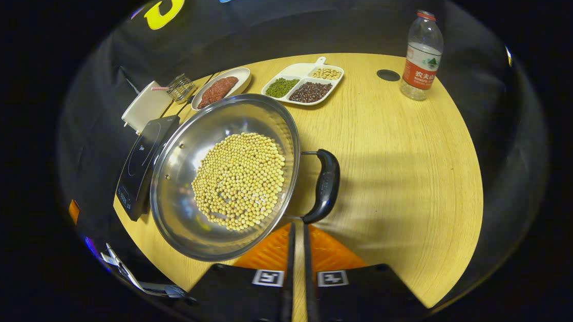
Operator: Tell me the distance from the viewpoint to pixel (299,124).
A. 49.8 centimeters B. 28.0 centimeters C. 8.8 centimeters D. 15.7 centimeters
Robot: B
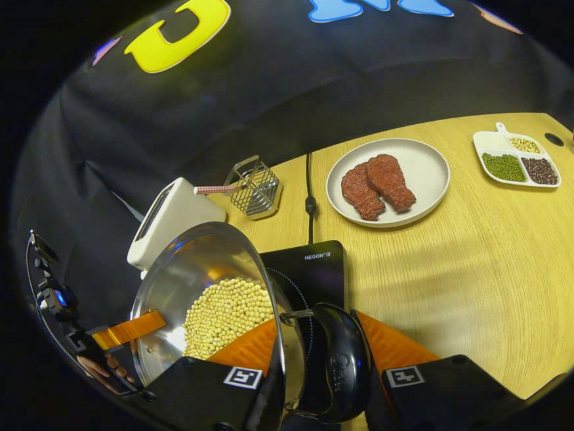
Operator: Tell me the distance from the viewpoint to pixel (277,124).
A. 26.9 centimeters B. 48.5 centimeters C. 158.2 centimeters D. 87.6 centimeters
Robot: B
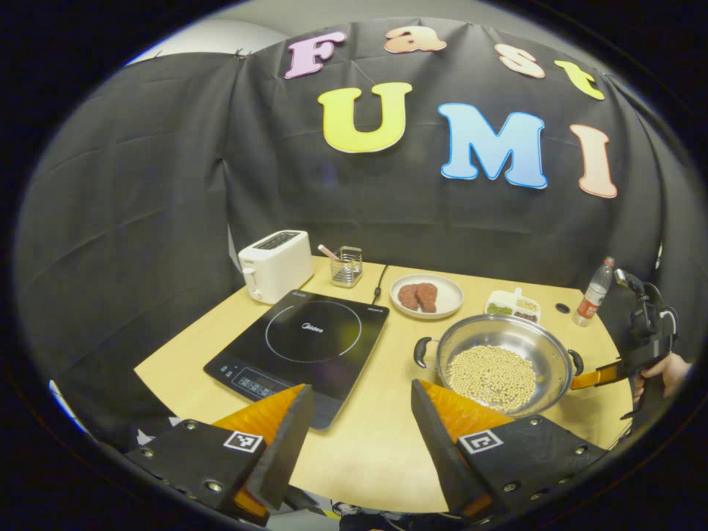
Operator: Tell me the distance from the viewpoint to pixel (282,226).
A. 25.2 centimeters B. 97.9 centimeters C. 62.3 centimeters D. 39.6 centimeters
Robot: B
